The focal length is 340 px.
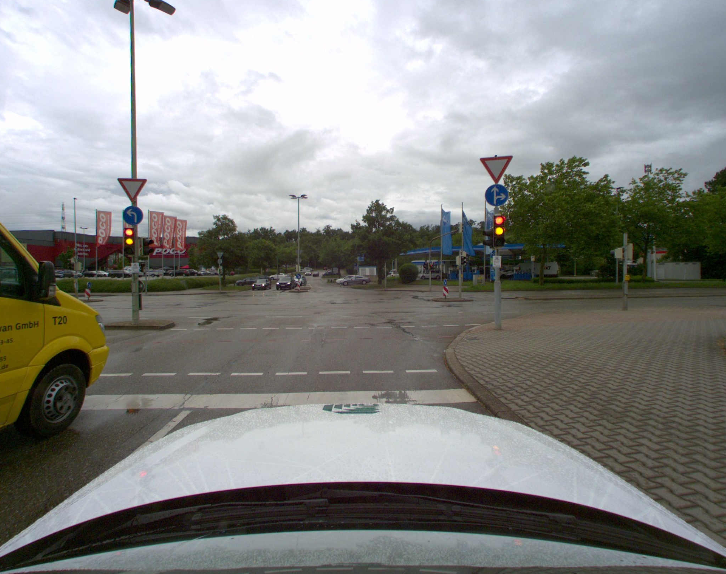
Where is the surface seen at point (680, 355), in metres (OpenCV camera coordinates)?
(5.15, 1.09, 5.93)

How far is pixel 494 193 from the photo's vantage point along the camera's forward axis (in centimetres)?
926

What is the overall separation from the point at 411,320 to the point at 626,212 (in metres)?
36.4

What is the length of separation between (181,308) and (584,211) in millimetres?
32218

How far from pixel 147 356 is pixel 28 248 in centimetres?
410

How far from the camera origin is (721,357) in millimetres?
5677

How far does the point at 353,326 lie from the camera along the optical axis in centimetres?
1063

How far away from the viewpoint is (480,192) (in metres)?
9.27

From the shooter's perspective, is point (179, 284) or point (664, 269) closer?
point (179, 284)

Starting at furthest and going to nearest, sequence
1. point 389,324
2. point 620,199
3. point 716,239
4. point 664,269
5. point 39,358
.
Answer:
point 664,269
point 716,239
point 620,199
point 389,324
point 39,358

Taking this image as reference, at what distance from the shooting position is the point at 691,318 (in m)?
10.7

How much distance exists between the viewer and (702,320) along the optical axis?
10.2 metres

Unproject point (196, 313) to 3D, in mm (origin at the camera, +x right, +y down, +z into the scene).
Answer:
(-7347, 1153, 14674)

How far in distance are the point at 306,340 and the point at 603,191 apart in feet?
115

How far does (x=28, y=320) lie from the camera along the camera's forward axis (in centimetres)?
288

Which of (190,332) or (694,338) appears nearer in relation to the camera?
(694,338)

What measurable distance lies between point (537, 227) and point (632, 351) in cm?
3060

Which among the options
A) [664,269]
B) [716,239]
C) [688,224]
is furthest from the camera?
[664,269]

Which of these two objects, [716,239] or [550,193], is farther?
[716,239]

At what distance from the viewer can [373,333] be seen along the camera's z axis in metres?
9.35

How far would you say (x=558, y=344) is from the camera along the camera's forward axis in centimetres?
704

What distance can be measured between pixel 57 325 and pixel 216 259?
4257cm

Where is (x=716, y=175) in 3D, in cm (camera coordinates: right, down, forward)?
(5222, -1640, 5309)
